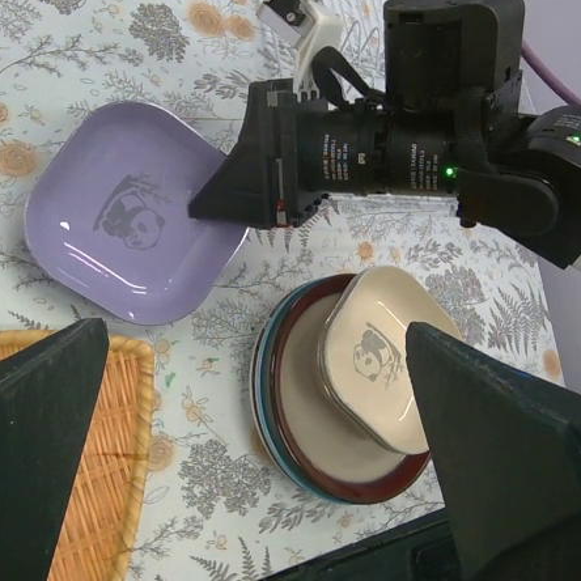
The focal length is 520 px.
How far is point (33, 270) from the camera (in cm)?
37.9
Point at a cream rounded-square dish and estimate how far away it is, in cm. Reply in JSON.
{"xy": [361, 348], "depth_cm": 46.9}
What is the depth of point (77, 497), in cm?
34.6
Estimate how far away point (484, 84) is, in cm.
26.6
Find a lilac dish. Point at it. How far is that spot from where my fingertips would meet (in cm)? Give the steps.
Where the fingertips would meet: at (254, 333), depth ≈ 14.9 cm
Lilac dish: at (110, 230), depth ≈ 40.3 cm
Forward = object depth - fingertip depth = 40.3 - 14.9 = 25.4 cm
Right of the fingertips ≈ -11.5 cm
Down from the fingertips ≈ -5.0 cm
Distance = √(forward² + right² + down²) = √(25.4² + (-11.5)² + (-5.0)²) = 28.3 cm
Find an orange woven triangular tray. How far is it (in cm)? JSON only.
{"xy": [105, 503], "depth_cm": 34.7}
